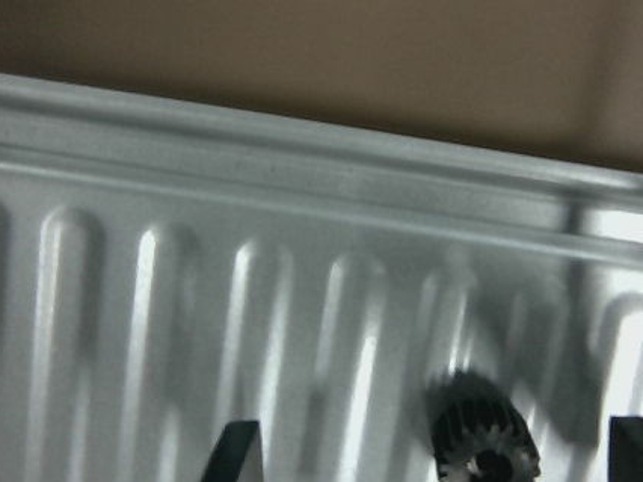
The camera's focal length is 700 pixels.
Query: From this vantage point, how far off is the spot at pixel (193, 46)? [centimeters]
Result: It's roughly 14.7 centimeters from the lens.
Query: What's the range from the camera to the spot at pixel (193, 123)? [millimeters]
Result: The camera is 140 millimeters from the spot at pixel (193, 123).
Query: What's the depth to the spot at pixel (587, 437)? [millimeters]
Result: I'd say 159 millimeters.
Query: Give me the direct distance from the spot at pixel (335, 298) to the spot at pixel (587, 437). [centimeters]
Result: About 6.6 centimeters.
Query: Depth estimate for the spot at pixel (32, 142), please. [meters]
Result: 0.151 meters.
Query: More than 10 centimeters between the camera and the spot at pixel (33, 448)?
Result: yes
